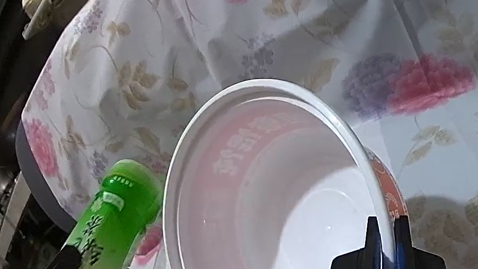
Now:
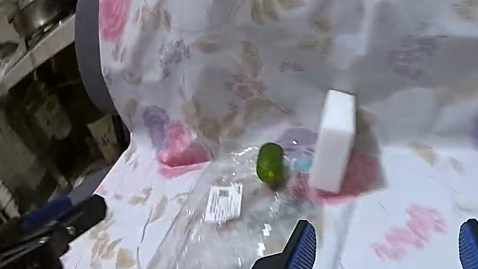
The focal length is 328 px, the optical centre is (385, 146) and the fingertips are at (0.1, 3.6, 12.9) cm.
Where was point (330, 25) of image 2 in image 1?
[186, 81]
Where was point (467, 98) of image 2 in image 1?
[326, 81]
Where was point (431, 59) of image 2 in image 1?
[274, 65]
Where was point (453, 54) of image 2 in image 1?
[289, 51]
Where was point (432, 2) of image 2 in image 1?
[248, 18]
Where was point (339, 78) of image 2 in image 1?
[214, 119]
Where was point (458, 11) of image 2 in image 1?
[271, 13]
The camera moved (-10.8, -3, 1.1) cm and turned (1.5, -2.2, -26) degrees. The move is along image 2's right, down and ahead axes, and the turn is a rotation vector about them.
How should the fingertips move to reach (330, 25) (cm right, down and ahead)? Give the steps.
In image 1: (186, 81)
Lens distortion: too large to triangulate
Depth ≈ 32.6 cm
Right of the camera ≈ -5.8 cm
Down from the camera ≈ -12.8 cm
Offset = (right, down, depth) - fingertips = (-5.8, -12.8, 32.6) - (0.1, 3.6, 12.9) = (-5.9, -16.4, 19.7) cm
If I closed now, would that point be between the fingertips? no
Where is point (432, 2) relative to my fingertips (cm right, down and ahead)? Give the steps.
In image 1: (248, 18)
Lens distortion: too large to triangulate
Depth ≈ 30.3 cm
Right of the camera ≈ 4.7 cm
Down from the camera ≈ -14.4 cm
Offset = (right, down, depth) - fingertips = (4.7, -14.4, 30.3) - (0.1, 3.6, 12.9) = (4.6, -18.0, 17.4) cm
If I closed now, would that point be between the fingertips? no
